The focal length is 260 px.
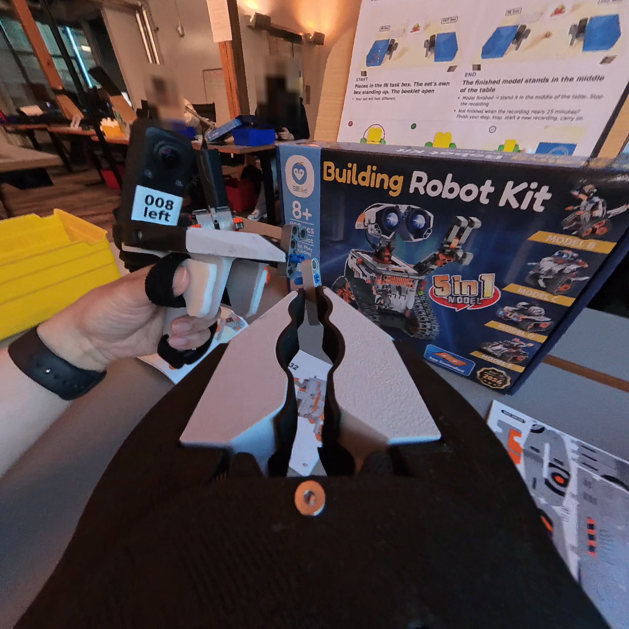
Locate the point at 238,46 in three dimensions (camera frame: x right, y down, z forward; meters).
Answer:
(-0.783, -2.784, 2.737)

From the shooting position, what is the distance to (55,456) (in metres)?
0.25

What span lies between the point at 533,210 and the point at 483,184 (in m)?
0.04

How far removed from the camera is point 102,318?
0.626ft

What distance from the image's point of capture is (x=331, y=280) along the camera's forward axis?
1.176 feet

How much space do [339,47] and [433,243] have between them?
312 millimetres

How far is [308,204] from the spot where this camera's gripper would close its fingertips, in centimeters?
20.3

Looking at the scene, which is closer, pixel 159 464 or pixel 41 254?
pixel 159 464

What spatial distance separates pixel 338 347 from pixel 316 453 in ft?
0.64

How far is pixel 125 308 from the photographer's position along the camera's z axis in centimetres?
19.0

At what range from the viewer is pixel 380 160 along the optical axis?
0.24 meters

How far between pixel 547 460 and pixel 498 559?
0.934 feet

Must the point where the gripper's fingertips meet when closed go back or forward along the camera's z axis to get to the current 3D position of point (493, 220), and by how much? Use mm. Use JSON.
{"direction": "forward", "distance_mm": 63}

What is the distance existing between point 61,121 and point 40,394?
617.2 centimetres

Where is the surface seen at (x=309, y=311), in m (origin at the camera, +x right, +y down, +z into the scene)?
(-0.003, -0.002, 0.155)

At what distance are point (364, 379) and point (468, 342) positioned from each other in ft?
0.83

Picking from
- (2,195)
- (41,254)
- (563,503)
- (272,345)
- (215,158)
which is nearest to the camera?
(272,345)

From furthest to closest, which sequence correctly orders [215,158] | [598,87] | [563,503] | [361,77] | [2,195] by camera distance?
[2,195]
[215,158]
[361,77]
[598,87]
[563,503]

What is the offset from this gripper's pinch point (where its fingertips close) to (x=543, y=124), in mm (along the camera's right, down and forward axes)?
(234, -180, 116)

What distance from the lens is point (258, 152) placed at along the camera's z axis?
2189 millimetres

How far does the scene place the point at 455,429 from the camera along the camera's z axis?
0.07 meters

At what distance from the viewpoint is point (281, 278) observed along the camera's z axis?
0.50m

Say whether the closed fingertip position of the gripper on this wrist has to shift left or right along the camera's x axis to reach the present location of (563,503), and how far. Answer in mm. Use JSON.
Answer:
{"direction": "right", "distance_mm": 204}

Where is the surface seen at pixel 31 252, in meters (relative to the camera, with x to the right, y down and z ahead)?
(-0.531, -0.116, 0.495)

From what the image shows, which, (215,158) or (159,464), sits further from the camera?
(215,158)

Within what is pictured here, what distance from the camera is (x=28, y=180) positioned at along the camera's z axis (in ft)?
4.13

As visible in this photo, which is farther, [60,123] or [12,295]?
[60,123]
